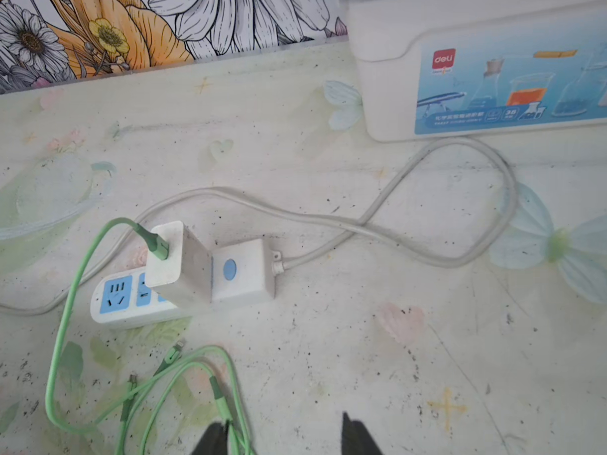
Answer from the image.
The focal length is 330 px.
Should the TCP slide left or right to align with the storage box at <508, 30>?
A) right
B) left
A
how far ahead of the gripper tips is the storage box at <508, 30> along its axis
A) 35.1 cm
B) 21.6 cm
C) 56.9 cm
B
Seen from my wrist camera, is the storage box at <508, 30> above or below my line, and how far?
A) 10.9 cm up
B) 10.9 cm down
A
